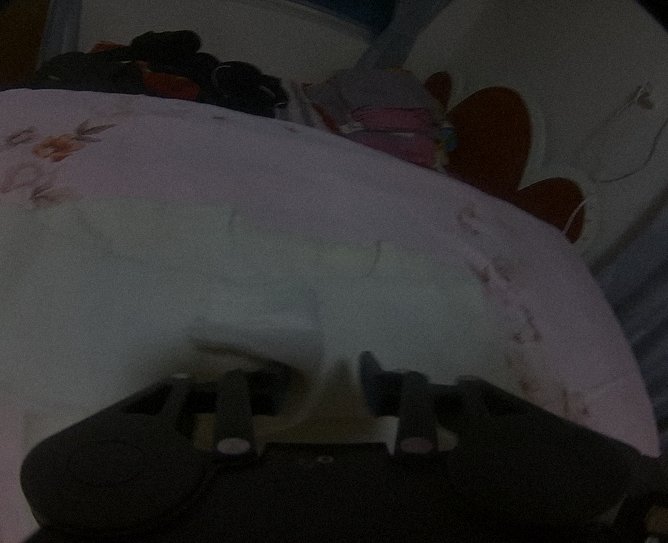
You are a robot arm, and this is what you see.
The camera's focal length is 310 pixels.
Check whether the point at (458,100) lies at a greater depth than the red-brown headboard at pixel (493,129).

Yes

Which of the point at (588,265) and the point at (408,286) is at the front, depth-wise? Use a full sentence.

Of the two, the point at (588,265) and the point at (408,286), the one nearest the camera is the point at (408,286).

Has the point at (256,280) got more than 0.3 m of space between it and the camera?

No

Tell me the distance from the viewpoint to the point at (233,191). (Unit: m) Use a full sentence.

Seen from the camera, the point at (233,191) lies at a depth of 0.261 m.

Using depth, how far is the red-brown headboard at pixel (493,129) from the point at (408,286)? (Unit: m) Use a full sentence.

distance from the red-brown headboard at pixel (493,129) to the point at (408,286) is roughly 1.357 m

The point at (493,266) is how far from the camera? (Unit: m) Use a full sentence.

From the look of it, the point at (493,266) is 0.410 m from the camera.

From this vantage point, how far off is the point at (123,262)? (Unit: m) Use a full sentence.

The point at (123,262) has a depth from the camera of 0.173 m.

